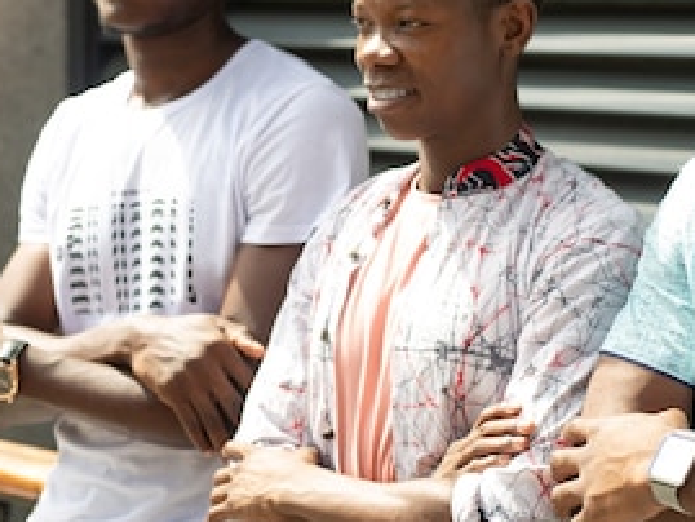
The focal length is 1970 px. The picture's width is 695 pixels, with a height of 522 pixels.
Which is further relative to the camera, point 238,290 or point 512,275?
point 238,290

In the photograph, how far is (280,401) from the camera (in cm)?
284

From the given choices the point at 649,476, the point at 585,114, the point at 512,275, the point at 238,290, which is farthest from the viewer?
the point at 585,114

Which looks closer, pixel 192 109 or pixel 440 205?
pixel 440 205

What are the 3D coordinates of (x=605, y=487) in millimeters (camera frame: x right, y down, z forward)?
(300, 263, 2277)

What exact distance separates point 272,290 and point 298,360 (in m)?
0.33

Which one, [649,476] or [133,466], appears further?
[133,466]

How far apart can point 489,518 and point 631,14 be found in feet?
7.80

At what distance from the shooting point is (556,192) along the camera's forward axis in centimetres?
267

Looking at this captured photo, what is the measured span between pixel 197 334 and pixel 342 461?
45cm

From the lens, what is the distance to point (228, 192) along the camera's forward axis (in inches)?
129

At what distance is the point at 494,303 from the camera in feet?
8.55

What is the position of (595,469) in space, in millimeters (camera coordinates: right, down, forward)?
(291, 245, 2299)

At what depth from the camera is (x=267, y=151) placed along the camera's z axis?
3246mm

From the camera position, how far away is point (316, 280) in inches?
113

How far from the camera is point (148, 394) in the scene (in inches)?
124

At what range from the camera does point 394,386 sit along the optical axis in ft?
8.73

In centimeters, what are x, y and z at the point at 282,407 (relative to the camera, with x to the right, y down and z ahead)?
(-9, 21, 284)

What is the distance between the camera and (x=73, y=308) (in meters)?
3.49

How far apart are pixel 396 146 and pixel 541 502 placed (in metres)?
2.83

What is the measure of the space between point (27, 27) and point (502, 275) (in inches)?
157

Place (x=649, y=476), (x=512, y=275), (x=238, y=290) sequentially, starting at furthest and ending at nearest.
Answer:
(x=238, y=290) > (x=512, y=275) > (x=649, y=476)

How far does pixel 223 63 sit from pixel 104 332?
0.54 metres
